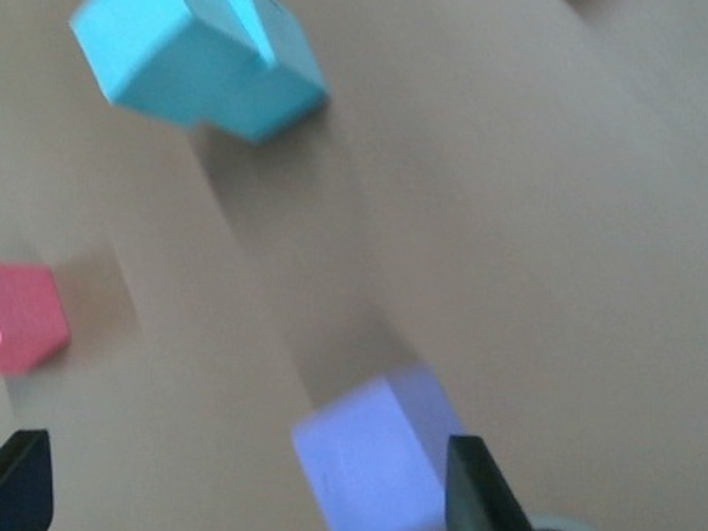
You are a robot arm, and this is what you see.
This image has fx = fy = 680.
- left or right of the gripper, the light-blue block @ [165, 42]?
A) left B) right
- A
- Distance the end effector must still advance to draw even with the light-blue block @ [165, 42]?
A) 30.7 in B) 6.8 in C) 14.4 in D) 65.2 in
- B
